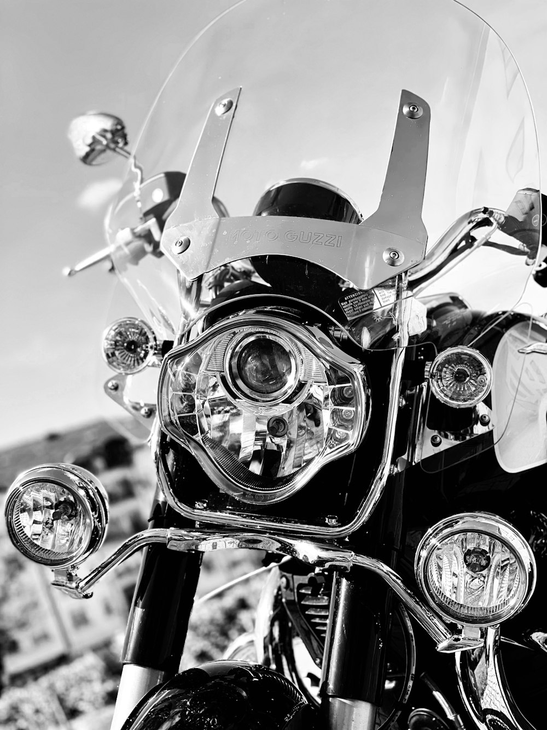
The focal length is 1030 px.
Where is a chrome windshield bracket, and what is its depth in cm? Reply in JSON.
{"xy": [305, 235], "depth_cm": 110.4}
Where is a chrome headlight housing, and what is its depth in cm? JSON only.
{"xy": [263, 403], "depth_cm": 108.1}
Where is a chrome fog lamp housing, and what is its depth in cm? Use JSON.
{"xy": [476, 569], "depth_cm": 104.4}
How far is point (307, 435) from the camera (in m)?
1.11
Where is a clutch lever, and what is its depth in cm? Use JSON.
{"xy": [124, 247], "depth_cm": 136.6}
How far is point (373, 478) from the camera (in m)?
1.11
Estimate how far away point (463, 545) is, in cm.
104.8
